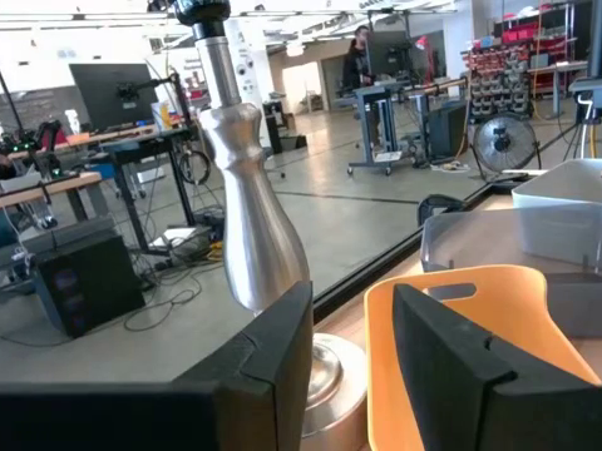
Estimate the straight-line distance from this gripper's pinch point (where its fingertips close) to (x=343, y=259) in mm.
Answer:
2402

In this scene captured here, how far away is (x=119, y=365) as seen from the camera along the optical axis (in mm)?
2077

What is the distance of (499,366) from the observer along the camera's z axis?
0.202ft

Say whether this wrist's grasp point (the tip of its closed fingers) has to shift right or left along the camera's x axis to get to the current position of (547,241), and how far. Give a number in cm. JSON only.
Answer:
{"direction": "right", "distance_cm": 27.4}

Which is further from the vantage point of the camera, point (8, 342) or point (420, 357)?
point (8, 342)

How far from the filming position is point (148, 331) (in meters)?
2.331

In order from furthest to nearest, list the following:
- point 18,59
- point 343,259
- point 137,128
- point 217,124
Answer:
point 18,59 > point 137,128 > point 343,259 > point 217,124

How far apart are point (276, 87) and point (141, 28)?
5.699 ft

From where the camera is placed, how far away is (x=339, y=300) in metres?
0.464

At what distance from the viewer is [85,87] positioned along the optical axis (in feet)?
7.935

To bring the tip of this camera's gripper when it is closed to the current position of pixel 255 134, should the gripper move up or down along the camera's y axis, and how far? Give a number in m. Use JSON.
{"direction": "up", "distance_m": 0.078}

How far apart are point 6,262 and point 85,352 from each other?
2.364 feet

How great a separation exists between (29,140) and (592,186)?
110.71 inches

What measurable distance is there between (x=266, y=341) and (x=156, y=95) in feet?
10.100

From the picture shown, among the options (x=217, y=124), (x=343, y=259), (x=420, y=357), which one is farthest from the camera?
(x=343, y=259)

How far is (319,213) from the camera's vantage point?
335.7cm

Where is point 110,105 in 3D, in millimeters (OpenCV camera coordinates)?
(-1180, -745, 2562)

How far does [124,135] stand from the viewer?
3.028 metres

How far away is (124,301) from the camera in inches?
104.04

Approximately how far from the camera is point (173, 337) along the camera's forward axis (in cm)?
221.3

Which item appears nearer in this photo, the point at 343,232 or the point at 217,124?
the point at 217,124

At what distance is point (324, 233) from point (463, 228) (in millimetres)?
2466

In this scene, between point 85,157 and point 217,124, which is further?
point 85,157

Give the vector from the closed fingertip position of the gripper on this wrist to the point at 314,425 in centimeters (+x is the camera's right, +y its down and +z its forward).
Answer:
(-0.5, 11.8, 16.8)

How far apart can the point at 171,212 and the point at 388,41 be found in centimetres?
253.7

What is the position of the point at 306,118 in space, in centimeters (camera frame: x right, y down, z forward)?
(8.2, -148.9, 566.0)

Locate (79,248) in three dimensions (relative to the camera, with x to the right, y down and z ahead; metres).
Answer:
(-1.315, 0.138, 2.450)
